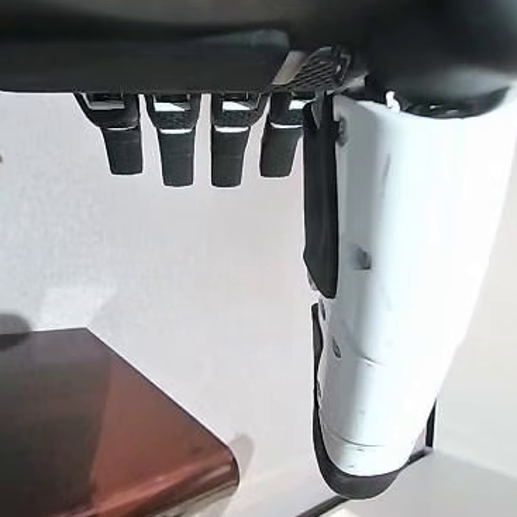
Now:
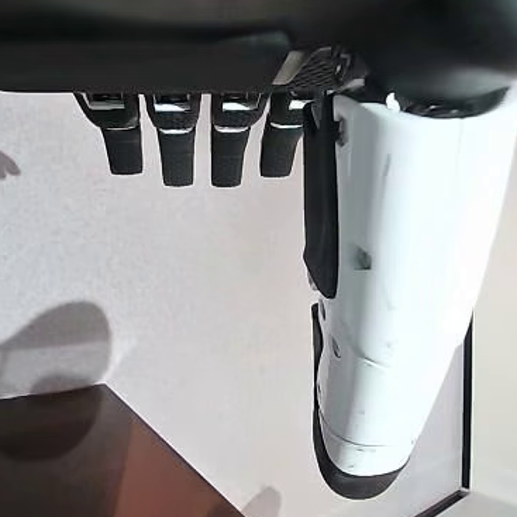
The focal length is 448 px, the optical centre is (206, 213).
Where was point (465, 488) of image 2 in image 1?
[429, 446]
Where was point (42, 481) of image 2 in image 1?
[25, 406]
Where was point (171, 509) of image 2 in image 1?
[150, 433]
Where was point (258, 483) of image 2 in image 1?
[234, 430]
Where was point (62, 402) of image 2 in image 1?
[44, 342]
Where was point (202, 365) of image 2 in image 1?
[182, 316]
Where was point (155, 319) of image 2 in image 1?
[137, 268]
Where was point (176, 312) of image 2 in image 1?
[158, 263]
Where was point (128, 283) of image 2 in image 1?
[111, 232]
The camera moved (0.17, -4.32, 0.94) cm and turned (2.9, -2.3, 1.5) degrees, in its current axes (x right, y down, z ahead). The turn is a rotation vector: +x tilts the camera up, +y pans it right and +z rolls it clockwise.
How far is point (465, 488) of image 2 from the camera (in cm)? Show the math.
Same point in image 1: (429, 446)
Lens distortion: small
Without the rotation = (429, 446) rotated by (-2.9, 2.3, -1.5) degrees = (465, 475)
Shift in y = 475 − 488 = -13 px
Pixels from centre = 475 − 213 = 262 px
Depth = (focal length × move down − pixels from centre × move ahead) / shift = (448 × (-4.32) − 262 × 0.94) / (-13) = (-1935.36 − 246.28) / (-13) = -2181.64 / (-13) = 167.8 cm
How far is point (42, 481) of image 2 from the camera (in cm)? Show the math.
Same point in image 1: (25, 406)
Lens distortion: small
Without the rotation = (25, 406) rotated by (-2.9, 2.3, -1.5) degrees = (47, 435)
Shift in y = 435 − 481 = -46 px
Pixels from centre = 435 − 213 = 222 px
Depth = (focal length × move down − pixels from centre × move ahead) / shift = (448 × (-4.32) − 222 × 0.94) / (-46) = (-1935.36 − 208.68) / (-46) = -2144.04 / (-46) = 46.6 cm
